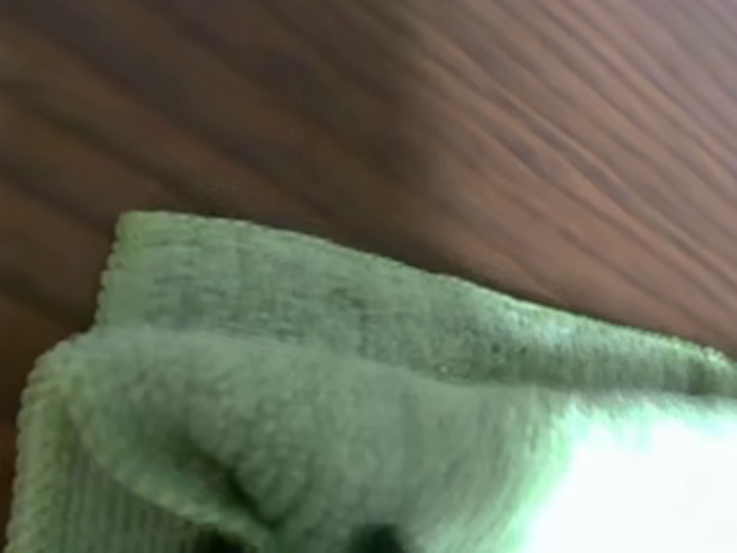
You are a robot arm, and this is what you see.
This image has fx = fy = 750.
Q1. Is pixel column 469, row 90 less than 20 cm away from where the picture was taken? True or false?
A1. true

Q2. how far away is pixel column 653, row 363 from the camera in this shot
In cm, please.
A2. 18.0

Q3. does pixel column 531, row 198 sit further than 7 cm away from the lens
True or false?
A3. true

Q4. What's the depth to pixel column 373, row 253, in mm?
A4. 132

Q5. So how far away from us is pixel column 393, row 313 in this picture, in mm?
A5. 132

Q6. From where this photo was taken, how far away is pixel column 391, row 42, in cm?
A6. 13.3

